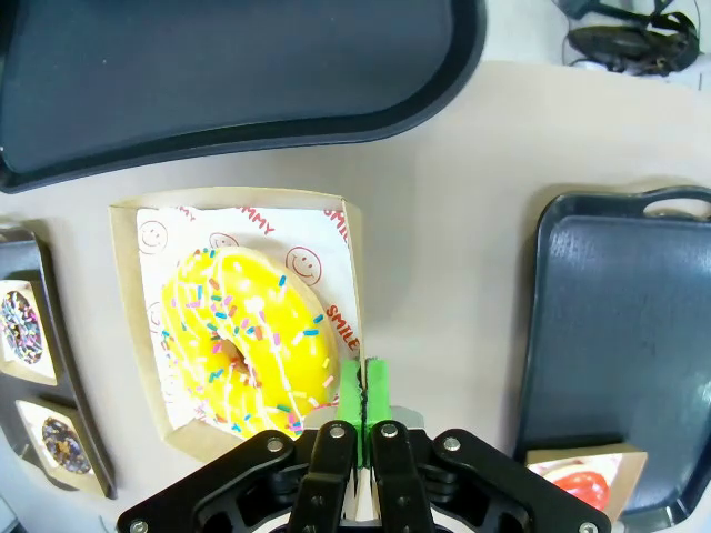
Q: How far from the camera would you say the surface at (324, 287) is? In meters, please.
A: Roughly 0.160 m.
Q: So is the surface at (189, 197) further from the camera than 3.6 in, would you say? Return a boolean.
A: True
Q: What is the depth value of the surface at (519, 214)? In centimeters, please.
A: That's 29.1 cm.
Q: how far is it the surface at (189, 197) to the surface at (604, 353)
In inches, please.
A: Estimated: 13.3 in.
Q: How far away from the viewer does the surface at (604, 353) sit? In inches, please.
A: Depth: 11.9 in.
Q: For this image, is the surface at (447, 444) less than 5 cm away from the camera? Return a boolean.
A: False
